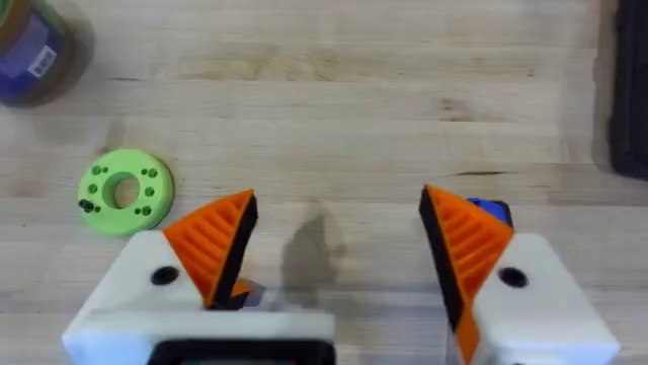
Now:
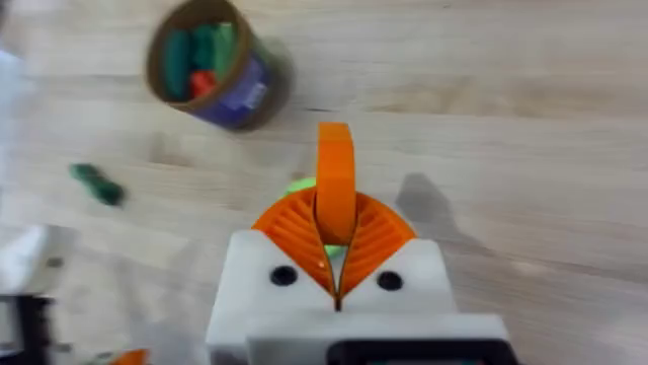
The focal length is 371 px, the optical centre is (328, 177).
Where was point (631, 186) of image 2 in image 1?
[403, 132]
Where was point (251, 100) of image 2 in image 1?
[36, 67]
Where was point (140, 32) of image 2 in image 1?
out of view
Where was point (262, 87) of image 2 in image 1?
[50, 52]
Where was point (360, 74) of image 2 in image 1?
[171, 42]
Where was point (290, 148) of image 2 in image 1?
[94, 121]
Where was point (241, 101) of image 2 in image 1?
[23, 68]
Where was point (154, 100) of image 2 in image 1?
out of view
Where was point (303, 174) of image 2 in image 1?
[109, 149]
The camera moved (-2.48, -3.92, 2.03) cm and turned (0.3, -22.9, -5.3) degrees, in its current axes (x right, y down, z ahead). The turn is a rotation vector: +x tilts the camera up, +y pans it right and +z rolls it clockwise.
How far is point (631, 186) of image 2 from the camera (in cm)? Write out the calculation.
Same point in image 1: (403, 132)
Lens distortion: small
Corrected for the turn = (403, 132) rotated by (-0.3, 22.9, 5.3) degrees = (586, 142)
Parallax in x = 586 - 631 = -45 px
Pixels from centre = 586 - 328 = 258 px
Depth = (focal length * move right - pixels from centre * move ahead) / parallax = (371 * (-2.48) - 258 * 2.03) / (-45) = (-920.08 - 523.74) / (-45) = -1443.82 / (-45) = 32.1 cm
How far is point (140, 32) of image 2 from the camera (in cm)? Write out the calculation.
Same point in image 1: out of view, so can't triangulate
Estimated depth: about 59.7 cm
